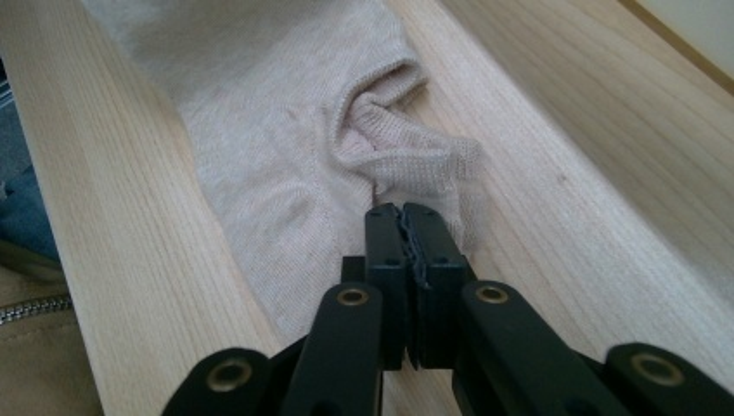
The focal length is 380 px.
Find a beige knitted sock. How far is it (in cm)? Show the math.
Pixel: (286, 75)
Opposite edges: (198, 171), (410, 46)
Span in pixels = sqrt((410 - 198)^2 + (171 - 46)^2) = 246 px
Actual span: about 8.6 cm
Depth = focal length * actual span / span in pixels = 380 * 8.6 / 246 = 13.3 cm
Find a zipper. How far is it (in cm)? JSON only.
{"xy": [37, 307], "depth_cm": 16.7}
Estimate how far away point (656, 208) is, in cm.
10.6
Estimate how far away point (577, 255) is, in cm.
10.6
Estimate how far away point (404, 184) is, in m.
0.102
